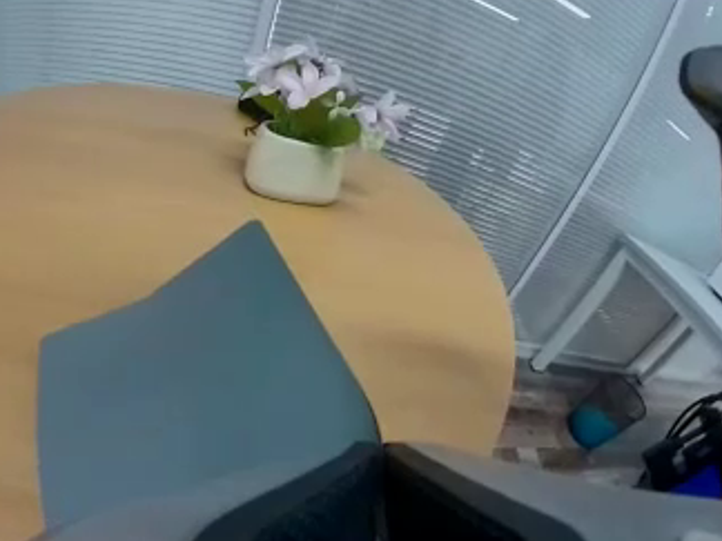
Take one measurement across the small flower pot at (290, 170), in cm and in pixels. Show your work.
Actual size ≈ 11.9 cm
Edge pixels: (247, 156), (339, 182)
Size in the image = √((339 − 247)² + (182 − 156)²) = 96 px
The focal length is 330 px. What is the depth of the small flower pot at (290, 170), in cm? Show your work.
Depth = focal length × actual size / size in the image = 330 × 11.9 / 96 = 40.9 cm
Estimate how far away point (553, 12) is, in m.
0.722
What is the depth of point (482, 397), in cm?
25.8
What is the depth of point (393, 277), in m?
0.354
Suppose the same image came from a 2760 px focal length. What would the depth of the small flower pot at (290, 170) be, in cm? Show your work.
Depth = focal length × actual size / size in the image = 2760 × 11.9 / 96 = 342.1 cm
